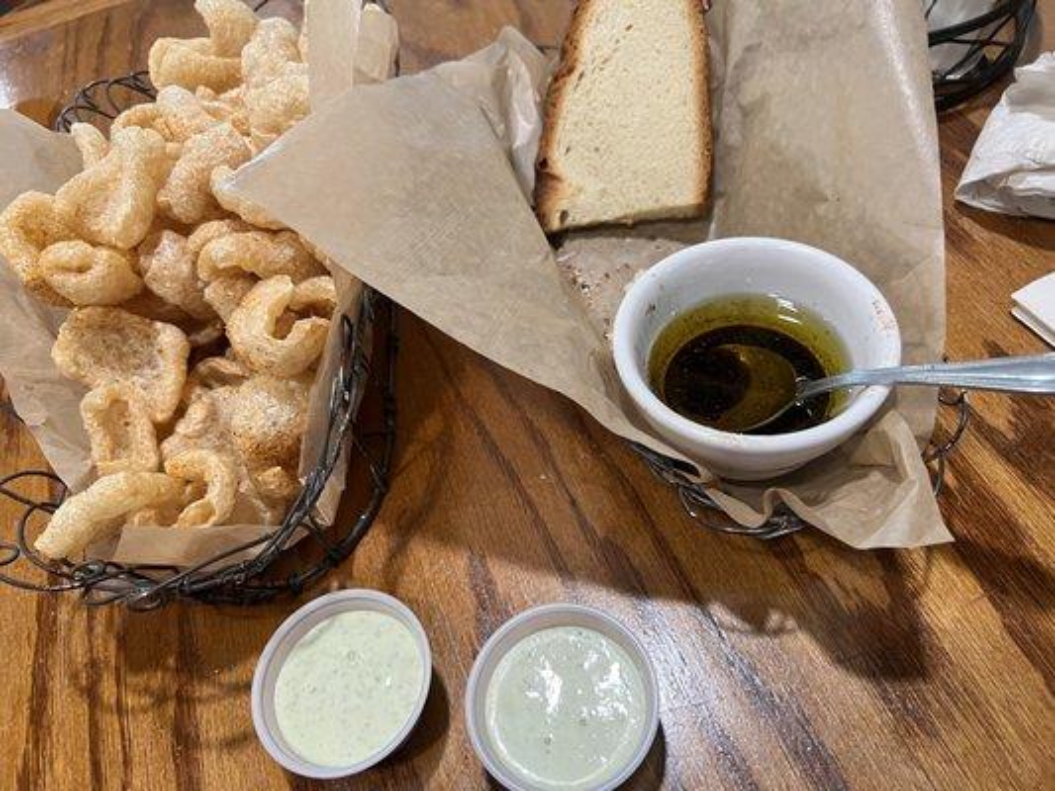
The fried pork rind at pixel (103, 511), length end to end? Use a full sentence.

The estimated length of the fried pork rind at pixel (103, 511) is 2.0 inches.

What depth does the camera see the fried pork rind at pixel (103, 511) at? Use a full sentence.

Relative to the camera, the fried pork rind at pixel (103, 511) sits at a depth of 16.1 inches.

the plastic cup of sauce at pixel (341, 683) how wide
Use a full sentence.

The breadth of the plastic cup of sauce at pixel (341, 683) is about 2.6 inches.

